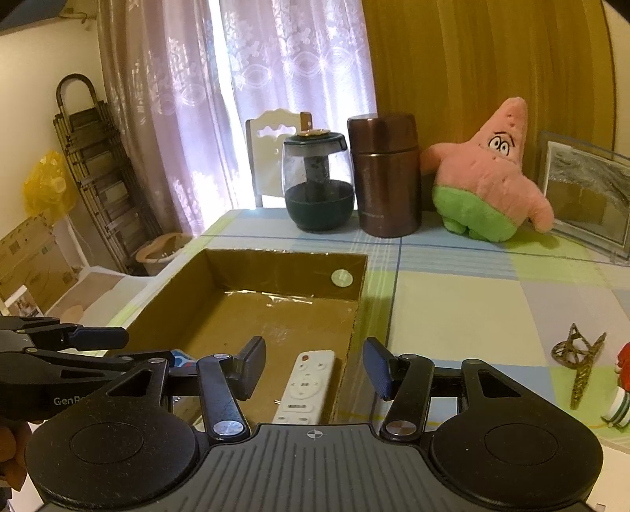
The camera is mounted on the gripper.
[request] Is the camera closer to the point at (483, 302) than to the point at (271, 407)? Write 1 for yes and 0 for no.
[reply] 0
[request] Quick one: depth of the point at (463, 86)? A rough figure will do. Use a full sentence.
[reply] Along the camera's viewing axis, the point at (463, 86) is 15 in out.
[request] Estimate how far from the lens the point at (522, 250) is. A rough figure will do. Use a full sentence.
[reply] From the viewpoint of this photo, the point at (522, 250) is 15 in away.
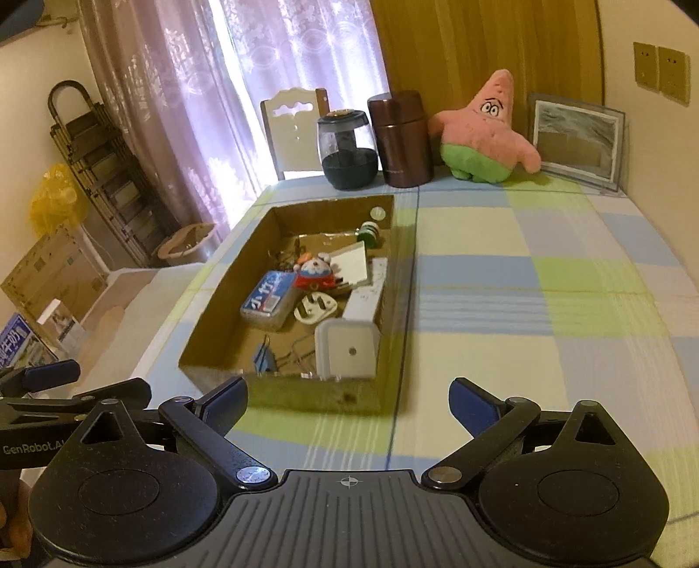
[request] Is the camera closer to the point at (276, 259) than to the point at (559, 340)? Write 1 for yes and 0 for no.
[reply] 0
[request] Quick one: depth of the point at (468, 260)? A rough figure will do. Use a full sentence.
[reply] Along the camera's viewing axis, the point at (468, 260) is 17 in out.
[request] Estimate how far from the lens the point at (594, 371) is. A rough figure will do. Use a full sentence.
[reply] From the viewpoint of this photo, the point at (594, 371) is 10 in away.
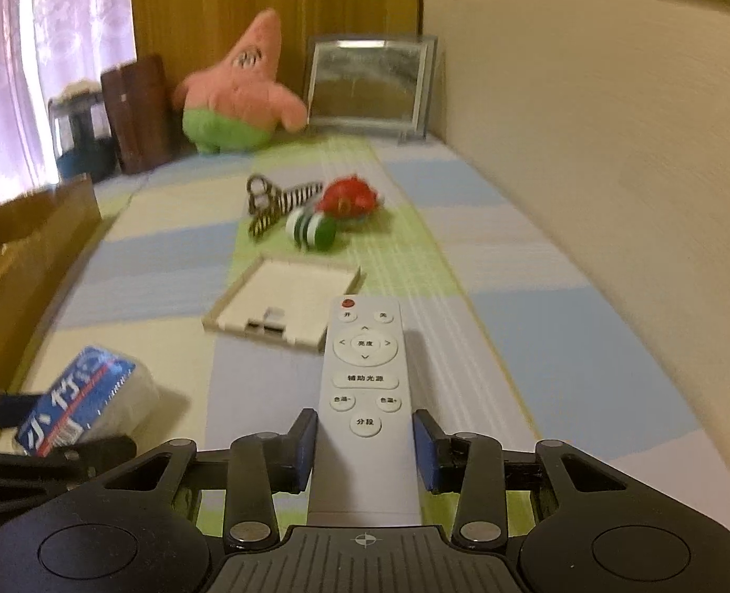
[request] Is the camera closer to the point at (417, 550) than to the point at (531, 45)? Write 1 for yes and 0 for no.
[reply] 1
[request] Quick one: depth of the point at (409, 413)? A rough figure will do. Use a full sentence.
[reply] Along the camera's viewing axis, the point at (409, 413) is 5 in out.
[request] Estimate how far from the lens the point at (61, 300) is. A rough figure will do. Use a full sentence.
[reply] From the viewpoint of this photo, the point at (61, 300) is 11 in away.
